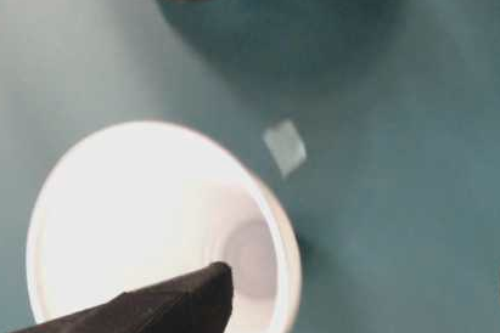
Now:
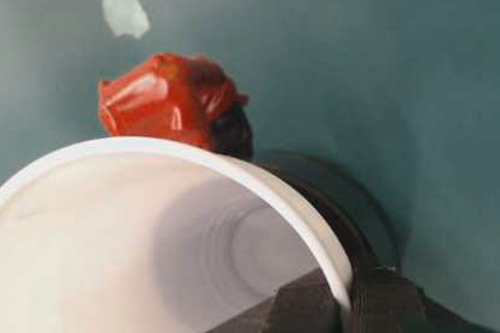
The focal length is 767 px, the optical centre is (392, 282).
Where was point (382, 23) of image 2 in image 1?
out of view
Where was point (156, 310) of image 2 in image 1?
out of view
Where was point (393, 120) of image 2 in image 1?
out of view
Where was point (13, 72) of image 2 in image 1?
out of view
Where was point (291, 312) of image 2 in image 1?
on the gripper
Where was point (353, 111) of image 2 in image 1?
out of view
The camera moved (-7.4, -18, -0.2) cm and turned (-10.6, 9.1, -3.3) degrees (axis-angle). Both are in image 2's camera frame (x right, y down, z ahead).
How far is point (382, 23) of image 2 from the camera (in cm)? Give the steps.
Match in image 1: out of view, so can't triangulate
Depth by eye ~ 22.0 cm
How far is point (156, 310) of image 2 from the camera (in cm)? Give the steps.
Match in image 1: out of view, so can't triangulate
Depth by eye ~ 16.5 cm
